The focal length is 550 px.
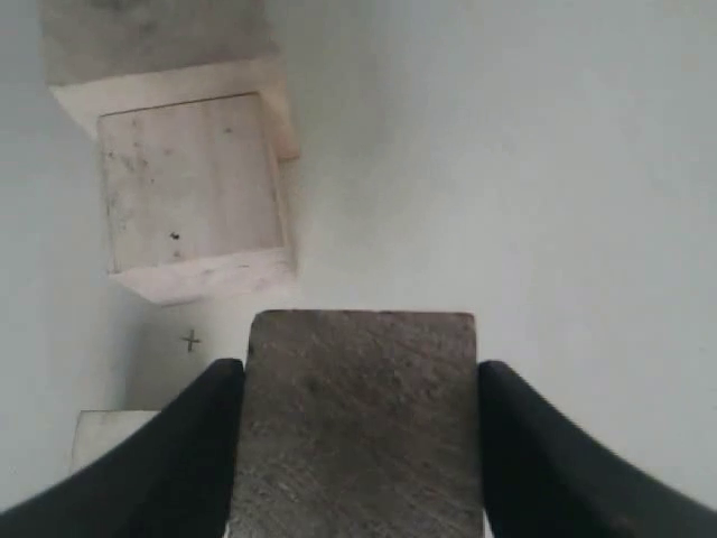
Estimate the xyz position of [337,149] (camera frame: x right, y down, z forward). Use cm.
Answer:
(-0.9, -4.7, 26.5)

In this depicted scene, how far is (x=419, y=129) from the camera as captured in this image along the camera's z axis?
0.27 metres

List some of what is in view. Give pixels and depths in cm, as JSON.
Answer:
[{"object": "held cube", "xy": [360, 420], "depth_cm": 9.7}]

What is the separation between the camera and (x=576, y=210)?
0.849 ft

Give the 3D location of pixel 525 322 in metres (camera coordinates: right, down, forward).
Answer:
(0.074, 0.033, 0.243)

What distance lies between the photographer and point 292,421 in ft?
0.32

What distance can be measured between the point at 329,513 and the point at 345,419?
0.083 feet

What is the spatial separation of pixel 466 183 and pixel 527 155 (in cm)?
3.3

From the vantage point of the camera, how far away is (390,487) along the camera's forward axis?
72mm

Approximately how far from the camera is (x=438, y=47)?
282mm

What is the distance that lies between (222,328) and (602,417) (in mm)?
164

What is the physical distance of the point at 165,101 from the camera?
0.642 feet

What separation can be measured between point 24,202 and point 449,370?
0.758 feet

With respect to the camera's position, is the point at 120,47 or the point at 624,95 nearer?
the point at 120,47

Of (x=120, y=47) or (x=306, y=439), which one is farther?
(x=120, y=47)

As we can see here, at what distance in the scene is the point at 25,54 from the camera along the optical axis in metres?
0.28

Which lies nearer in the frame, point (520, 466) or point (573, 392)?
point (520, 466)

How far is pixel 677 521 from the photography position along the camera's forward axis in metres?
0.06
